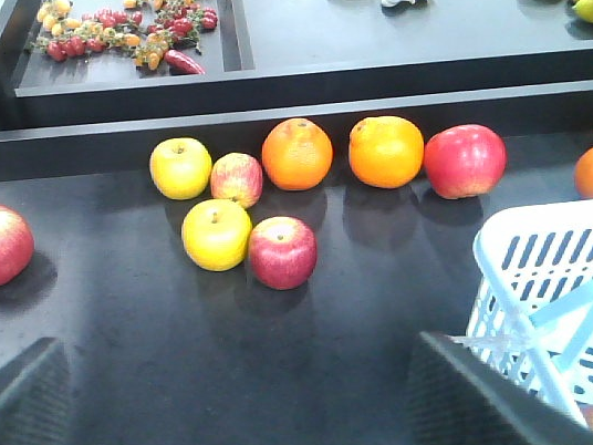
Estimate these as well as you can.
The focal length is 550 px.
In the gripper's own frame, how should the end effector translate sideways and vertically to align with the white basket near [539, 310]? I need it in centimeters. right 21.4 cm and down 12.1 cm
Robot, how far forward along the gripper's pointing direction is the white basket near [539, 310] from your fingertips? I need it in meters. approx. 0.235 m
